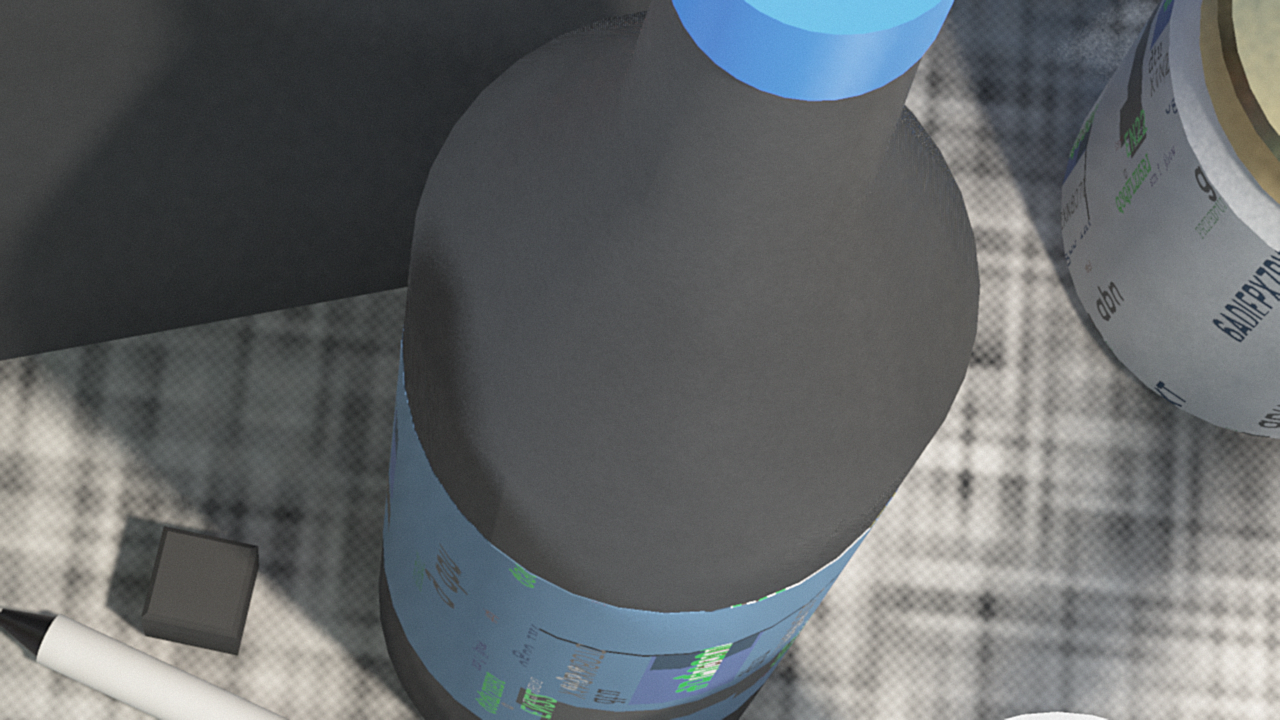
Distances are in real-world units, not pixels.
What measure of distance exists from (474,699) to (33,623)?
91 millimetres

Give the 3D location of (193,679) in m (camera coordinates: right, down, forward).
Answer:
(-0.081, 0.058, 0.577)

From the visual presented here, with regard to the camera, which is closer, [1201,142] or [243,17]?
[243,17]

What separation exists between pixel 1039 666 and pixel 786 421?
0.734ft

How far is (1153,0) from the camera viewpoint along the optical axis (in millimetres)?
647

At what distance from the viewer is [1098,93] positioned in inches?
25.17

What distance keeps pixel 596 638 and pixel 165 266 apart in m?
0.144

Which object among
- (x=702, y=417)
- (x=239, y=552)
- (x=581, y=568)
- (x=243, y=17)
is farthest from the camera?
(x=239, y=552)

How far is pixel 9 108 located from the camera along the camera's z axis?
1.594ft

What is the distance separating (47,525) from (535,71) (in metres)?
0.216

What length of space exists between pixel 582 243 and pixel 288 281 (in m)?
0.222

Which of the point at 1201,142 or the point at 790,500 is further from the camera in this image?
the point at 1201,142

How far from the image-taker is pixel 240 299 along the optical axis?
597 mm

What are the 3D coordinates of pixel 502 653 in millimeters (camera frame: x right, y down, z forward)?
(-21, 46, 496)

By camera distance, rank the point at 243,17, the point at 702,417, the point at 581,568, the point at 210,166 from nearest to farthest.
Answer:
the point at 702,417 < the point at 581,568 < the point at 243,17 < the point at 210,166

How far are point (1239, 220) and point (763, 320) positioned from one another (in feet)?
0.608

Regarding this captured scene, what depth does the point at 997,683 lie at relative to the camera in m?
0.601

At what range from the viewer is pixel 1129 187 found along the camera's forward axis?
57.6cm

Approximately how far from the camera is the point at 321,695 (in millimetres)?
587

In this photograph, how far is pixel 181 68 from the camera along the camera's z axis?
0.486 meters

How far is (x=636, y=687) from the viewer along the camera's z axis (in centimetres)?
49.3

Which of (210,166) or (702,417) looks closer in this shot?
(702,417)

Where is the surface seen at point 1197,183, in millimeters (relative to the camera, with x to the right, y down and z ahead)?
(96, -30, 545)
